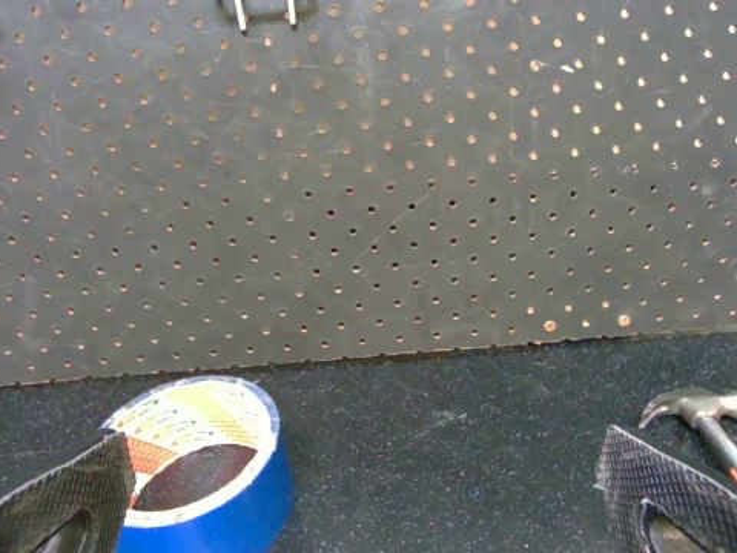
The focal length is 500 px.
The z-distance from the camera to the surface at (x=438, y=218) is 32.0 centimeters.
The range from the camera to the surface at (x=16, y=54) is 28.9 centimeters.
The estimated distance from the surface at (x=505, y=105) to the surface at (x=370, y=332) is 16.8 centimeters.
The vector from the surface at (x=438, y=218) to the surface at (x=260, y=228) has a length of 11.4 centimeters.
